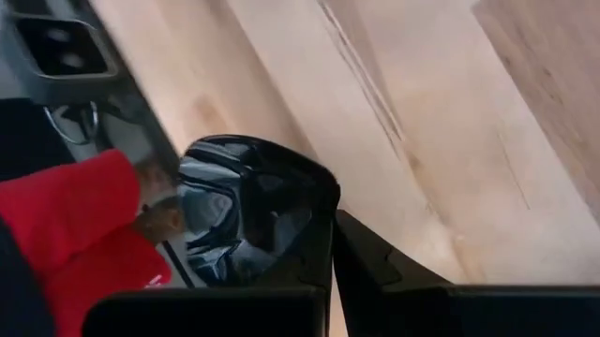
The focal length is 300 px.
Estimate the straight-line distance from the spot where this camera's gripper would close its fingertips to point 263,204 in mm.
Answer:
26

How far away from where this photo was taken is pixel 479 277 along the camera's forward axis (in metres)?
0.135

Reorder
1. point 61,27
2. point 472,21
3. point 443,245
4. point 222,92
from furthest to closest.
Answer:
point 61,27 → point 222,92 → point 443,245 → point 472,21

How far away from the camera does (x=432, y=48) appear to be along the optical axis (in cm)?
12.0

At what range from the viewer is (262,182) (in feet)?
0.361

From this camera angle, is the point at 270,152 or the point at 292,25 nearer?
the point at 270,152

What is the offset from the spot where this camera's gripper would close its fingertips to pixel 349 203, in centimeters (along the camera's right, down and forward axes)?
(1.2, -0.1, 4.8)

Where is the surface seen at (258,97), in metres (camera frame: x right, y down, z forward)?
(-0.026, -0.038, 0.165)

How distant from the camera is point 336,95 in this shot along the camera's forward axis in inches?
5.67

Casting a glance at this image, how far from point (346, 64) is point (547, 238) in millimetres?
109

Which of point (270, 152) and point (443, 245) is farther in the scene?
point (443, 245)

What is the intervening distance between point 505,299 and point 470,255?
0.113 m

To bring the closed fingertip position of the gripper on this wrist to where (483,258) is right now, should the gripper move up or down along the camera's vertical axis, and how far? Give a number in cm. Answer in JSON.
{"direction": "down", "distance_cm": 2.1}

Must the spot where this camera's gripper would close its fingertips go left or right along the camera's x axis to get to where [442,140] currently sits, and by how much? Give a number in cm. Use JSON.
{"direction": "right", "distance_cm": 4.7}

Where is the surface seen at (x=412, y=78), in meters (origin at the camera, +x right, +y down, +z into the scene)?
(0.044, -0.038, 0.126)

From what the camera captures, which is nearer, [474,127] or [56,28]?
[474,127]

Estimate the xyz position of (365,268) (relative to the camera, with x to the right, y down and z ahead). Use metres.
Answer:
(0.013, 0.021, 0.065)

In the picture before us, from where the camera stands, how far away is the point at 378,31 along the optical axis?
12.8 cm

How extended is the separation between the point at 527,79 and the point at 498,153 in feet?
0.093

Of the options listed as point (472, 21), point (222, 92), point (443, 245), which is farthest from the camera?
point (222, 92)

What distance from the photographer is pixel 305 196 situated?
0.353 ft

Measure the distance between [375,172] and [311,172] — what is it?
47mm

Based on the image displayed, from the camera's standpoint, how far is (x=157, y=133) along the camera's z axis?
21.1 cm

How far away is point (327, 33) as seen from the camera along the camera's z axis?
13.7cm

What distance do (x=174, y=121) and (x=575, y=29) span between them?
0.203m

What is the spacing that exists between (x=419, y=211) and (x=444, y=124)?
0.041m

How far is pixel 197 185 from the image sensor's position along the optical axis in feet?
0.383
